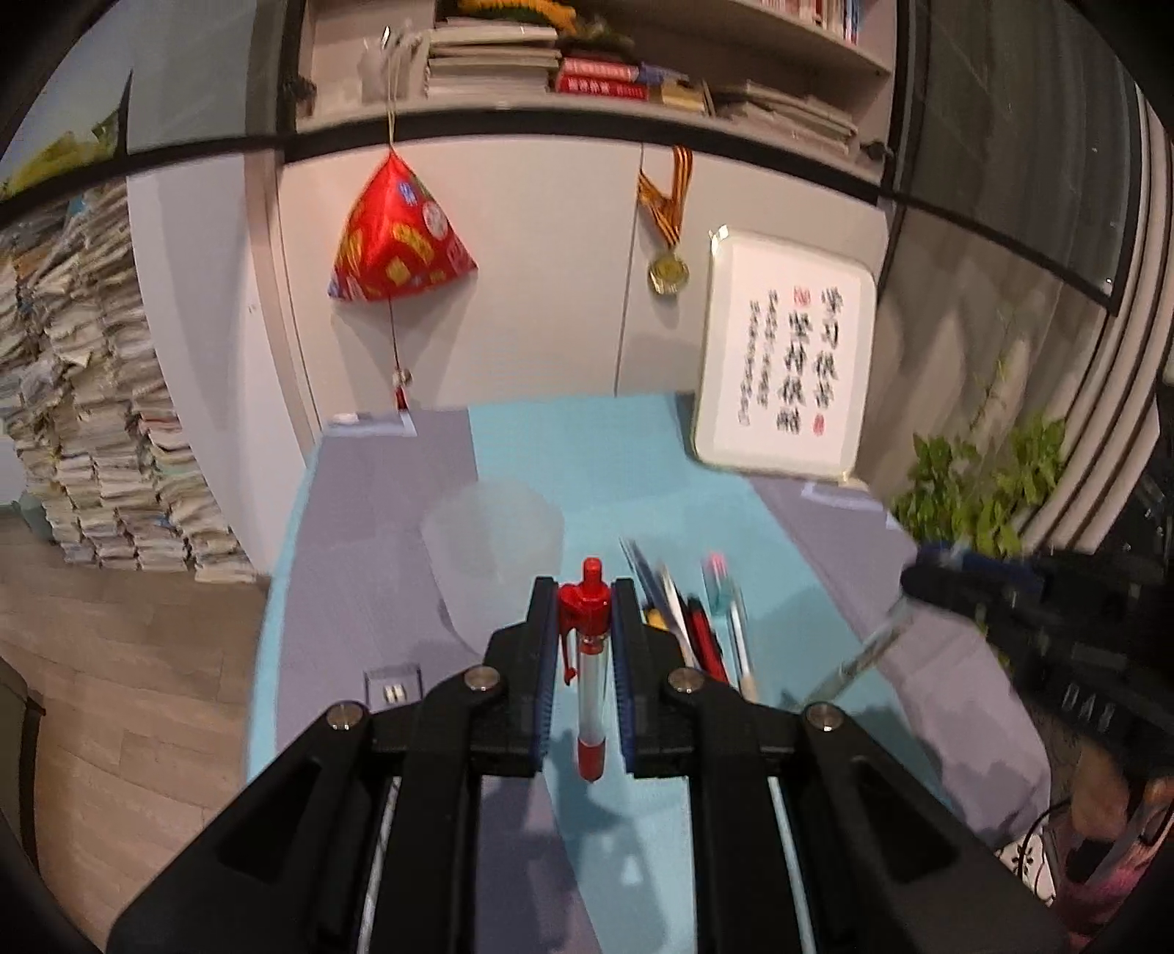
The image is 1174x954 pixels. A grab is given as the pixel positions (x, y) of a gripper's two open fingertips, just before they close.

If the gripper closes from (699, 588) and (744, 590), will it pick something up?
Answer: Yes

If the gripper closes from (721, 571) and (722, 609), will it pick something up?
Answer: No

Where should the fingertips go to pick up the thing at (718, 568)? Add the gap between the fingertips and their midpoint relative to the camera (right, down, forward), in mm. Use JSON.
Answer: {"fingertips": [[696, 587], [745, 586]], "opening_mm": 40, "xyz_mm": [100, 82, 325]}

